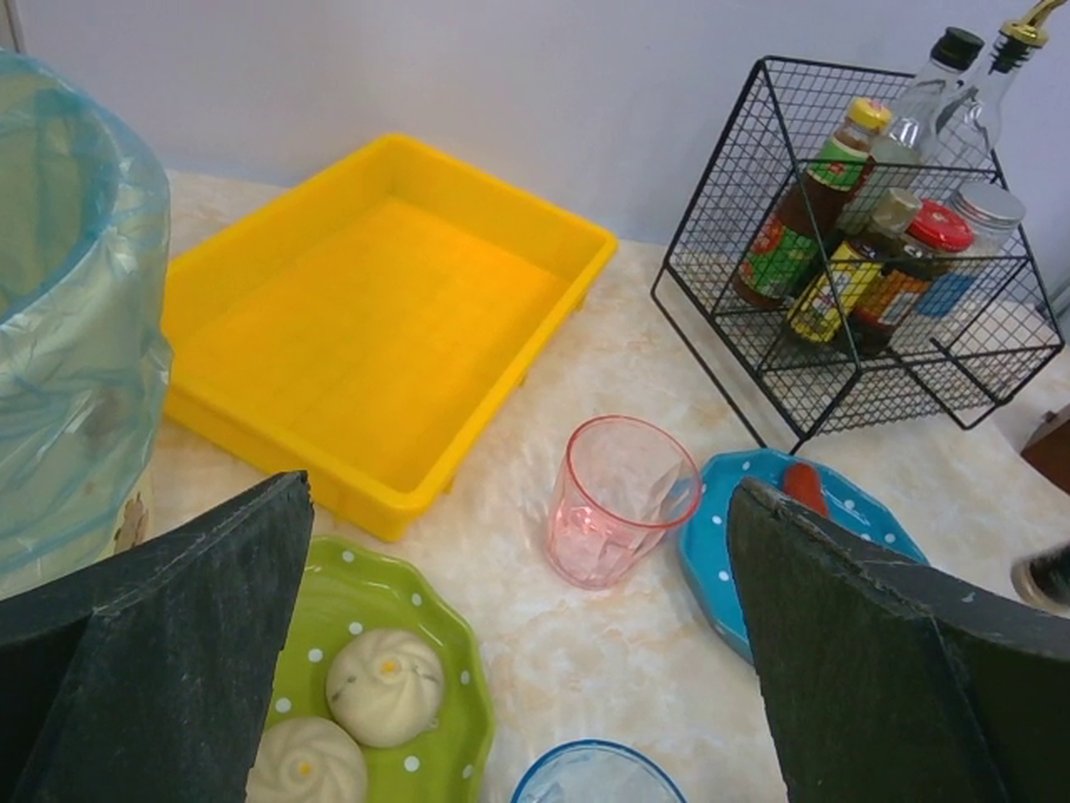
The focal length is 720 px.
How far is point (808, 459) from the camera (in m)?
0.569
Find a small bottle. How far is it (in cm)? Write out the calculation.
Location: (841, 283)
Edges: (800, 335), (912, 196)
Span in pixels = √((912 - 800)² + (335 - 196)²) = 179 px
True span ≈ 14.0 cm
Depth = focal length · true span / span in pixels = 720 · 14.0 / 179 = 56.3 cm
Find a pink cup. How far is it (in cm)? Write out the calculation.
Location: (631, 477)
Edges: (545, 552), (672, 438)
Span in pixels = √((672 - 545)² + (552 - 438)²) = 171 px
True span ≈ 10.9 cm
Depth = focal length · true span / span in pixels = 720 · 10.9 / 171 = 45.9 cm
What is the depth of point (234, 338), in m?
0.539
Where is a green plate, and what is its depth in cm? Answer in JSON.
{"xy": [365, 589], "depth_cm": 41.7}
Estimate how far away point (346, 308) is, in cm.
59.2
